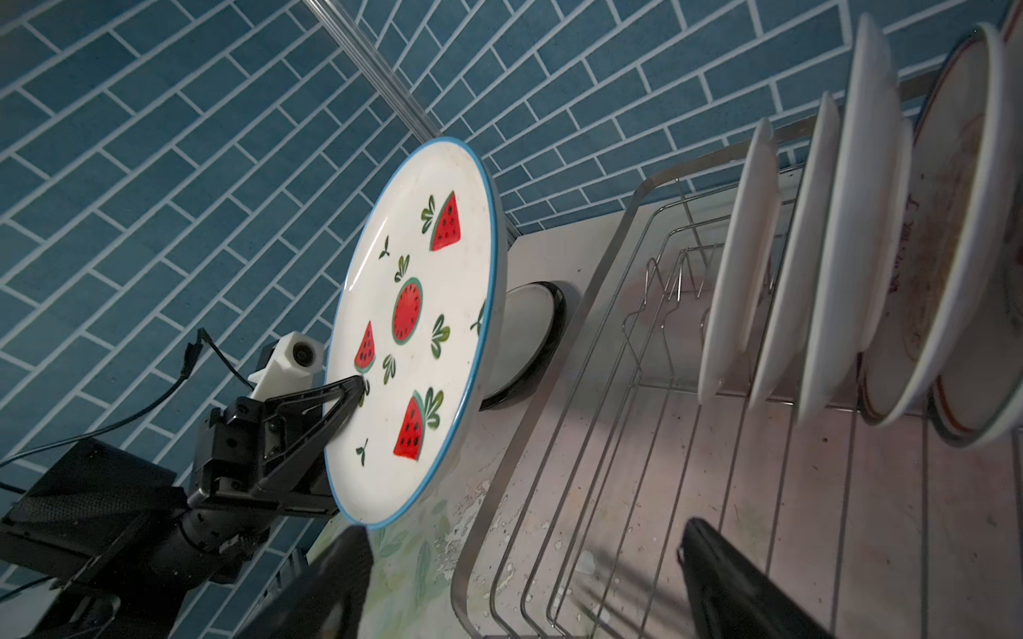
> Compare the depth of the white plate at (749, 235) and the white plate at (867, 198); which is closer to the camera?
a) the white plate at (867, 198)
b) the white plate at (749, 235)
a)
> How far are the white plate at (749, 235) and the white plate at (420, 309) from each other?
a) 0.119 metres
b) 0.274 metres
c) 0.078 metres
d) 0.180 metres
d)
